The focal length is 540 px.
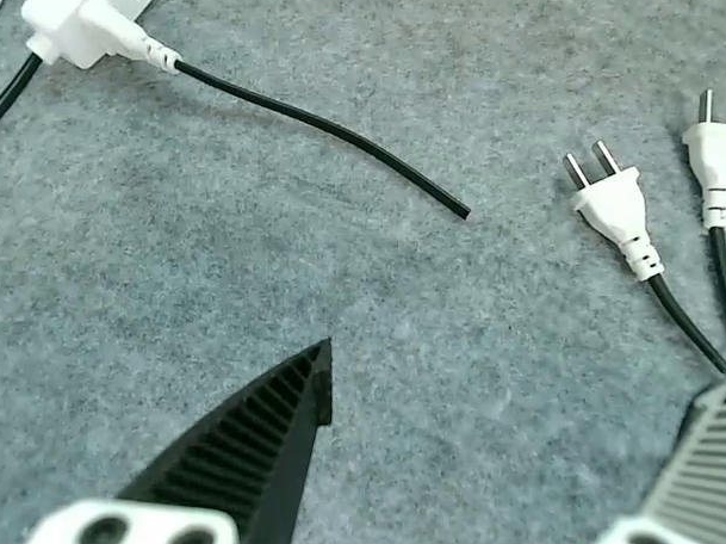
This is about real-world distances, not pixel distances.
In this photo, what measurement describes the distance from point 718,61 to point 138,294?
9.73 inches

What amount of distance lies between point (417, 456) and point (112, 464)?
102mm

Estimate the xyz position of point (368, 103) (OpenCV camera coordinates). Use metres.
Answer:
(0.002, -0.068, 0.218)

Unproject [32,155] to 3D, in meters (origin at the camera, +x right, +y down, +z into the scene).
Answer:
(-0.130, -0.046, 0.212)

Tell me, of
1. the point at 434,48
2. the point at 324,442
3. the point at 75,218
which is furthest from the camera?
the point at 434,48

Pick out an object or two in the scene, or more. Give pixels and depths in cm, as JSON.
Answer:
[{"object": "socket", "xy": [63, 11], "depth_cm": 19.8}]

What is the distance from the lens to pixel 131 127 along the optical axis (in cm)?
21.5

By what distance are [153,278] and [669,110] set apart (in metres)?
0.210

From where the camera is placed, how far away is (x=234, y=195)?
207 millimetres

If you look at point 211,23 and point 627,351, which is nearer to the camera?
point 627,351

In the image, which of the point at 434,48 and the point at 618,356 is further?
the point at 434,48

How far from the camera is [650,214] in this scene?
20.3cm

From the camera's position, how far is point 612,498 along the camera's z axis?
0.573 feet

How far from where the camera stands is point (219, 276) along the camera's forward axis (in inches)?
7.78

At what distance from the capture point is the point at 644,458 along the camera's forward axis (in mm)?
178

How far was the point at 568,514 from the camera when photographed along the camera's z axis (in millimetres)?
174

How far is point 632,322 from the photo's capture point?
7.55 inches

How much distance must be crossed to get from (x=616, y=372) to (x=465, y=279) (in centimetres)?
6.0
